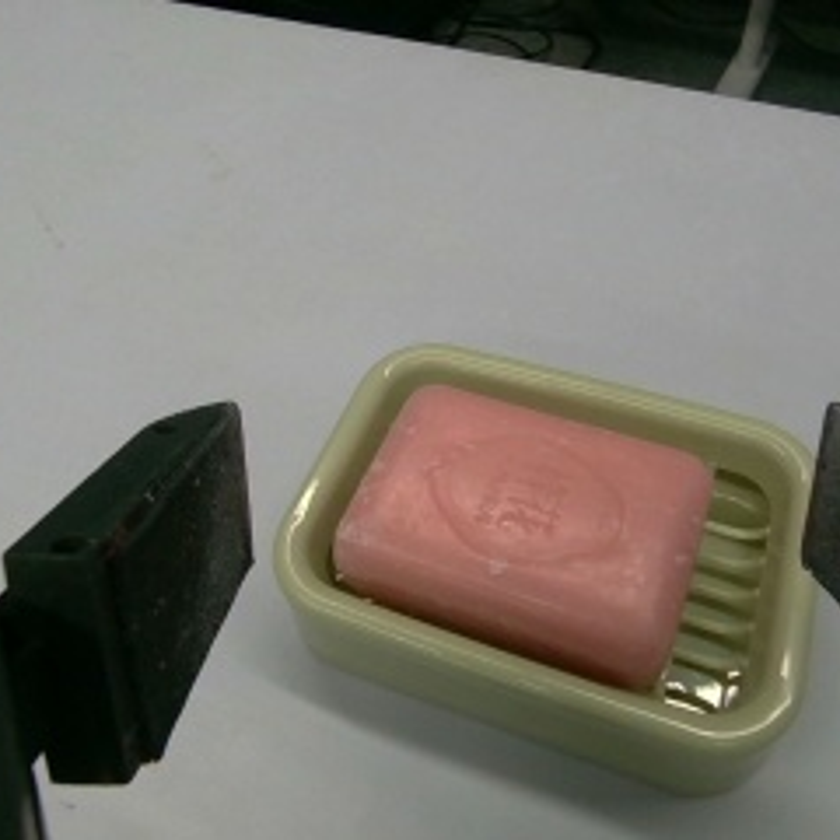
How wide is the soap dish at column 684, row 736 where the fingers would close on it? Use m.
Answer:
That'd be about 0.119 metres.
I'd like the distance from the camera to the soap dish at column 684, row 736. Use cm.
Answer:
The camera is 15.2 centimetres from the soap dish at column 684, row 736.
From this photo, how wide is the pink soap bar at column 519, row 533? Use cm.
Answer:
Just about 7.4 centimetres.
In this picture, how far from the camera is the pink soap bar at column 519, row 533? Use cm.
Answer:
The camera is 16.5 centimetres from the pink soap bar at column 519, row 533.
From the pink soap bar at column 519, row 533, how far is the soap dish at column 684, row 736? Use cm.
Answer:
The distance is about 5.2 centimetres.
